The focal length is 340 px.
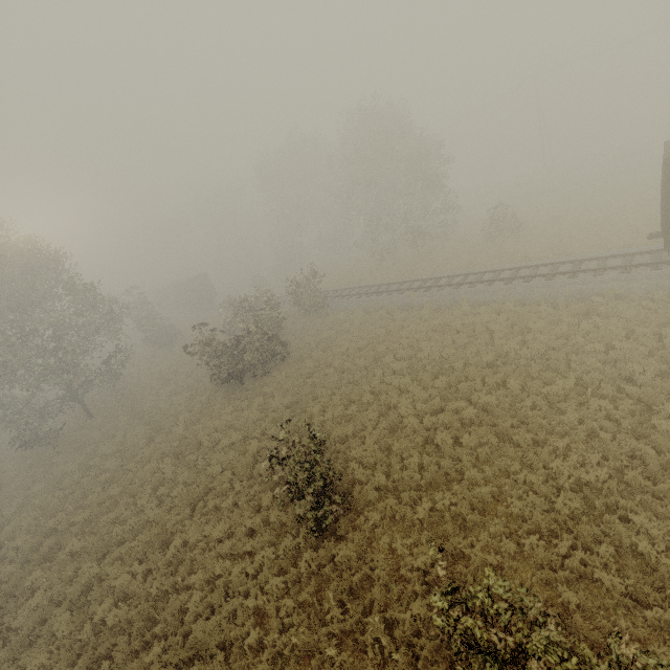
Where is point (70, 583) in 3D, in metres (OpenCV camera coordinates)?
(-9.56, 8.99, 12.11)

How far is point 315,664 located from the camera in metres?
7.33

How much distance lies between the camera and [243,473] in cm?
1383

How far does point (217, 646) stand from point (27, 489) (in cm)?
1819

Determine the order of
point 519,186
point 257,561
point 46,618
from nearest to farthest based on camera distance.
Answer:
point 257,561 → point 46,618 → point 519,186

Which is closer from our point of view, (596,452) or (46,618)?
(596,452)

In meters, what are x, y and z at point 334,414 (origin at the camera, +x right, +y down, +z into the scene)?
(-0.02, 3.56, 15.11)

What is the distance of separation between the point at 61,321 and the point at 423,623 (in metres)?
25.5

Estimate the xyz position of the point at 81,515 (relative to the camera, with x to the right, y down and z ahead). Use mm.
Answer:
(-11249, 8002, 14844)

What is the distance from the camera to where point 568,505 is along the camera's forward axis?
8.13 metres

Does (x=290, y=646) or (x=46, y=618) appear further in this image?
(x=46, y=618)

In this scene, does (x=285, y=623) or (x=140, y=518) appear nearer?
(x=285, y=623)

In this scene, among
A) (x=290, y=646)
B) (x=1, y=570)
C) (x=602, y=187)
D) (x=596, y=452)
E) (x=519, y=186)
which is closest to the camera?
(x=290, y=646)

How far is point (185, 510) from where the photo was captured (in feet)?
43.0

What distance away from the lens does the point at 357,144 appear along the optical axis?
30.5m

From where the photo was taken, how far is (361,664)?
23.2 ft

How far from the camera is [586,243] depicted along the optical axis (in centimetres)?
2148

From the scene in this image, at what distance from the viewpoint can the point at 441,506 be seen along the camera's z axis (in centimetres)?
930

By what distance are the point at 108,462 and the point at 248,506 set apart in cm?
1170

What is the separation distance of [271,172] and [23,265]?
32.2 metres

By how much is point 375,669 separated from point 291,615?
98.9 inches
